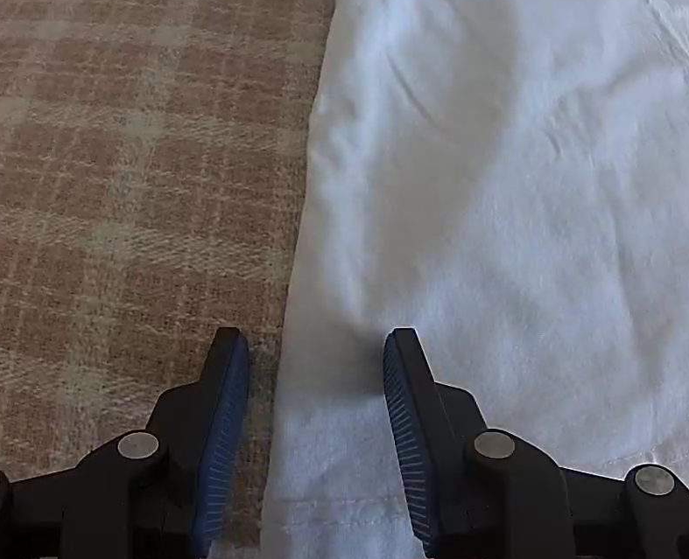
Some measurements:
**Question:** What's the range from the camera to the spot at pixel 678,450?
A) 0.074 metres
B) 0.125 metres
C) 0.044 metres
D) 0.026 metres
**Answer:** B

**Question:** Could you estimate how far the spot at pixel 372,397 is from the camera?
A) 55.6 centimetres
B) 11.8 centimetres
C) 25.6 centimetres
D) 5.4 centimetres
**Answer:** B

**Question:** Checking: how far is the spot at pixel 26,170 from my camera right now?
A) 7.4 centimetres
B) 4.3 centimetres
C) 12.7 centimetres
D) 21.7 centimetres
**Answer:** C

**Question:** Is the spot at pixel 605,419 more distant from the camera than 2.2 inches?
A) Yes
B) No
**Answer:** A

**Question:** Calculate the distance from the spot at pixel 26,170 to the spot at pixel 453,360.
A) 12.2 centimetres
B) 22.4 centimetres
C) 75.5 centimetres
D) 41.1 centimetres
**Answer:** A

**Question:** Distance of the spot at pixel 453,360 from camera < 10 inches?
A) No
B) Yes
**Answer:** B

